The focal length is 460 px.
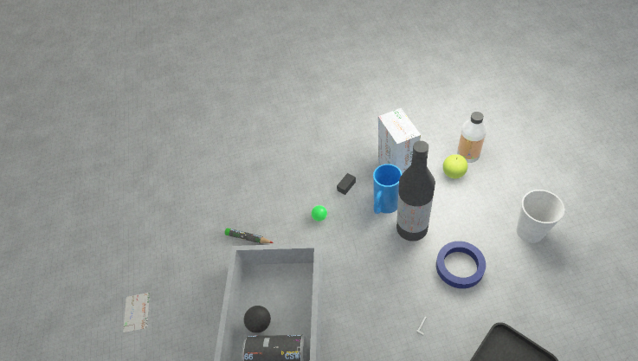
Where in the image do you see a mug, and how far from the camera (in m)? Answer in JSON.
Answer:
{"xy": [386, 191], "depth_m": 1.081}

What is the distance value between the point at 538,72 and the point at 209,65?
105.4 cm

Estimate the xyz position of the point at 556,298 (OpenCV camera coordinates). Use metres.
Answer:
(0.513, 0.254, 0.979)

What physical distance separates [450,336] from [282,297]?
0.37 metres

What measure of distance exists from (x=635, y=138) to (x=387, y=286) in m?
0.80

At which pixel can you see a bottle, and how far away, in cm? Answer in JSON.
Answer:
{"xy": [472, 138], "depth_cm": 114.7}

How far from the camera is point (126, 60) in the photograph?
164.3 cm

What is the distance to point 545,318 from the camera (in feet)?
3.14

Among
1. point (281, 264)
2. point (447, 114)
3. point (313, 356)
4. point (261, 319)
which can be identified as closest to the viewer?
point (313, 356)

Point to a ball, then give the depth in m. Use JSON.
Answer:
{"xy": [257, 319], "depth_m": 0.967}

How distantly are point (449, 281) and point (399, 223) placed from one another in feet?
0.56

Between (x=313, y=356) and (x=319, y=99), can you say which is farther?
(x=319, y=99)

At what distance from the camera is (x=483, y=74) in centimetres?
141.8

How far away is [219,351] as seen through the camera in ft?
3.01

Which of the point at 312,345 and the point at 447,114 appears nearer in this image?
the point at 312,345

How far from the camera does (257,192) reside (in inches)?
48.72

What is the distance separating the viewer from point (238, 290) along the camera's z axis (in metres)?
1.05

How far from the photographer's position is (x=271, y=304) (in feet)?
3.41

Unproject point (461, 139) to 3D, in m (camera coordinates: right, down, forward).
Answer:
(0.367, -0.104, 1.181)

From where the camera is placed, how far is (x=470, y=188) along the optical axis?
46.19 inches
